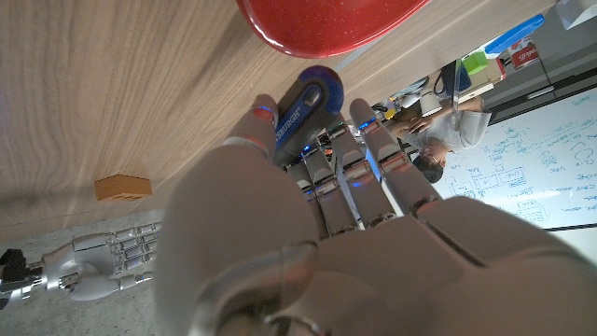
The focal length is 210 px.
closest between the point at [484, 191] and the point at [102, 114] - the point at [102, 114]
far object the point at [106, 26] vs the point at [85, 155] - the point at [85, 155]
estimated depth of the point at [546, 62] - 135.3 cm
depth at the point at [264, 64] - 26.0 cm
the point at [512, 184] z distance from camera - 148.4 cm
